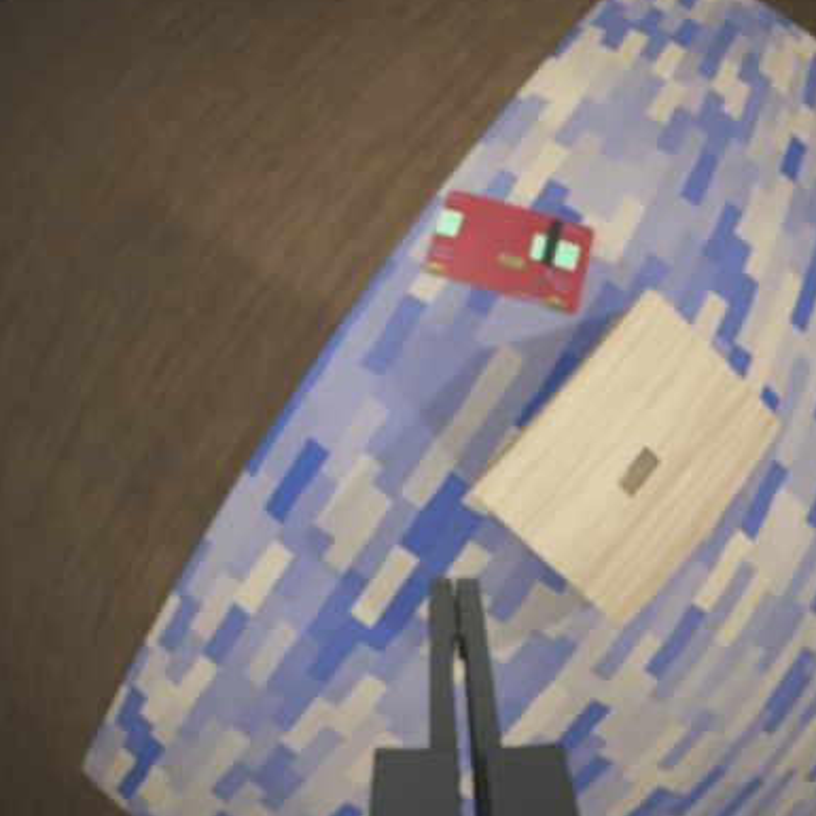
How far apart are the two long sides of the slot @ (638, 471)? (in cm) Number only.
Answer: 1.1
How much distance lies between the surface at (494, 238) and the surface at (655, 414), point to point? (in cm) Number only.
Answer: 12.7
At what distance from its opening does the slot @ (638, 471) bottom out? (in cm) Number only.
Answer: 0.6
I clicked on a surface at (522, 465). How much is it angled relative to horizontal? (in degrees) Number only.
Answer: 0
